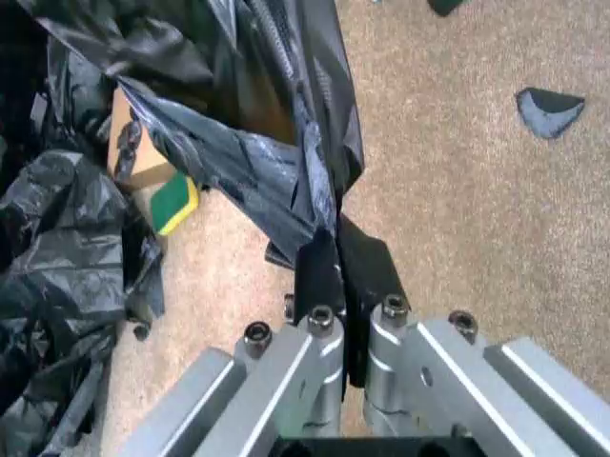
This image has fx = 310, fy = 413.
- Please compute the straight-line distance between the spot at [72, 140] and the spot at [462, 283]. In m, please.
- 0.825 meters
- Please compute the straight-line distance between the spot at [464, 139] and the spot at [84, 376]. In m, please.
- 0.763 meters
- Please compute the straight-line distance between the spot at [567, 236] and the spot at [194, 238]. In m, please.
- 0.570 meters
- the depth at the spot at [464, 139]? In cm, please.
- 40.8 centimeters
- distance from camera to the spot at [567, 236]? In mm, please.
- 340 millimeters
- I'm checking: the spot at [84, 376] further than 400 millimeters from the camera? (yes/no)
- yes
